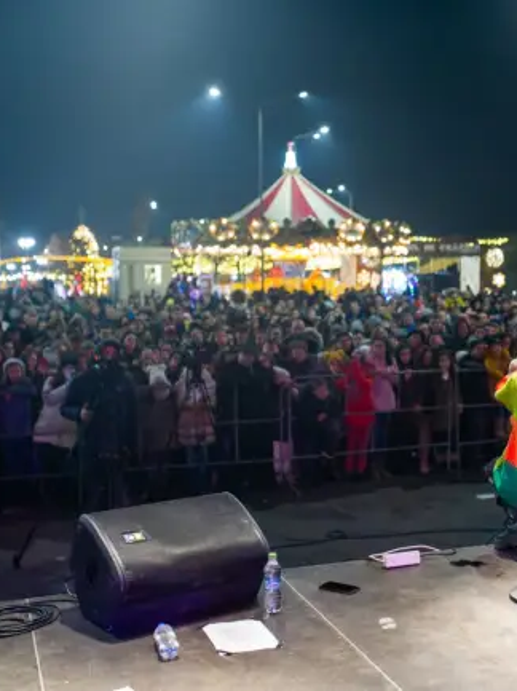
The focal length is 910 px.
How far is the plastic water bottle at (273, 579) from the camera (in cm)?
563.3
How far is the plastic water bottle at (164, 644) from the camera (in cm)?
495.3
